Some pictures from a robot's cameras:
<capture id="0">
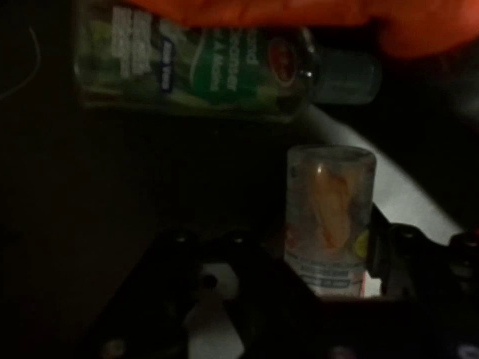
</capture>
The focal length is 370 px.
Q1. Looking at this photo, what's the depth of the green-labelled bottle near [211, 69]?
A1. Approximately 12.7 centimetres.

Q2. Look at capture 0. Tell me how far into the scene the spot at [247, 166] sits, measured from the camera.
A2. Approximately 16.5 centimetres.

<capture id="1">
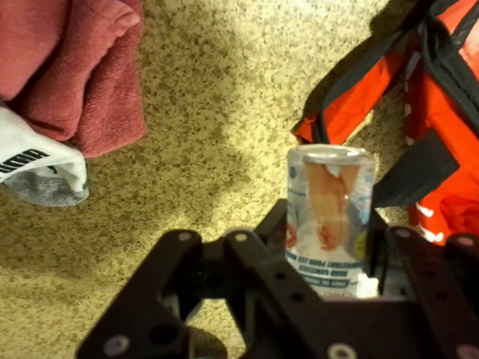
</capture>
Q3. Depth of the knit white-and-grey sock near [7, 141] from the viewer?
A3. Approximately 26.0 centimetres.

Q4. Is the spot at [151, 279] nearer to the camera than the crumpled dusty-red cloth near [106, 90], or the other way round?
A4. The spot at [151, 279].

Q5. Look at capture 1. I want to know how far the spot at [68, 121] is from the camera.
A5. Approximately 28.5 centimetres.

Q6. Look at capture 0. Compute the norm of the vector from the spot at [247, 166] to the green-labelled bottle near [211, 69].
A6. Approximately 5.2 centimetres.

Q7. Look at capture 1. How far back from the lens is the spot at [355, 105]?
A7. Approximately 30.9 centimetres.

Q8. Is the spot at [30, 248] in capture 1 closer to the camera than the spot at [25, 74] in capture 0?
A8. No.

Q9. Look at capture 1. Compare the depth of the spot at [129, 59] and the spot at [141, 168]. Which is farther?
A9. The spot at [141, 168].

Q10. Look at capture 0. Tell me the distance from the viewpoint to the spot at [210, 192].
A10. Approximately 16.4 centimetres.

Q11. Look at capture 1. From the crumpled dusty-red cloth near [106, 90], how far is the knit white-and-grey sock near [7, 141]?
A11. Approximately 7.7 centimetres.

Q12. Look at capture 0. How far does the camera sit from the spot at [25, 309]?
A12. Approximately 15.4 centimetres.

